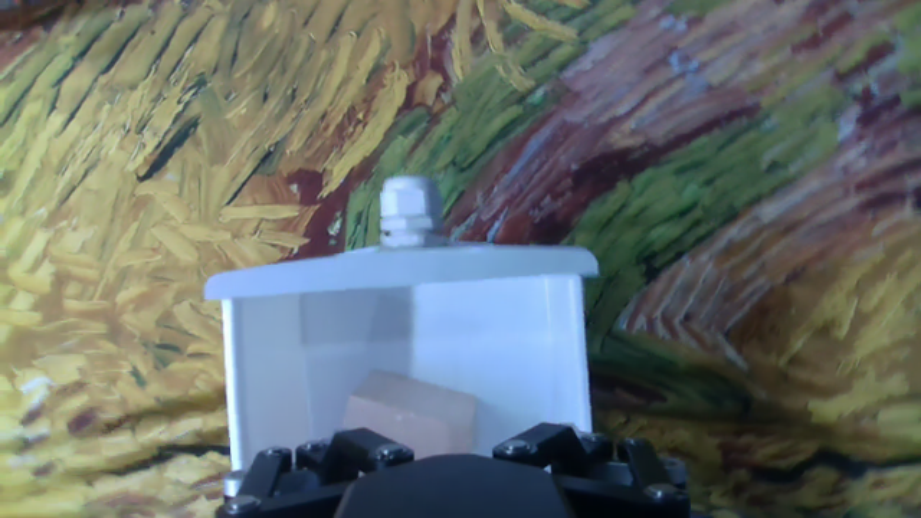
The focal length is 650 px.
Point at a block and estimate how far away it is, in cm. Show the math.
Location: (413, 410)
Endpoints: (348, 400), (474, 435)
Size in pixels = √((474 − 348)² + (435 − 400)²) = 131 px
Real size ≈ 6.3 cm
Distance from the camera = focal length × real size / size in pixels = 650 × 6.3 / 131 = 31.3 cm
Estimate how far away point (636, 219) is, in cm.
45.2
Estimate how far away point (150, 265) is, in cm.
46.7
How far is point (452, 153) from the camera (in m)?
0.457
